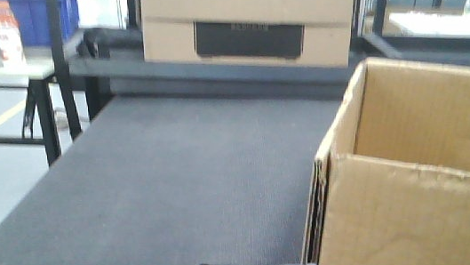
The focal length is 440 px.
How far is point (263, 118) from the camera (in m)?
0.934
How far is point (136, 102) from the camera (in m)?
1.019
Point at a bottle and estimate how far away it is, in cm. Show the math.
Location: (7, 30)
Endpoints: (1, 0), (14, 64)
Apparent size = sqrt((14 - 1)**2 + (64 - 0)**2) = 65 px
Actual size ~ 21.4 cm
Depth = focal length * actual size / apparent size = 440 * 21.4 / 65 = 144.9 cm
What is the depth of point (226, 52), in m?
1.071
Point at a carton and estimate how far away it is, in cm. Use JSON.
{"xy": [424, 238], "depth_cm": 27.7}
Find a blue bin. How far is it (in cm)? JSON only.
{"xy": [27, 5], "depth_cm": 155.3}
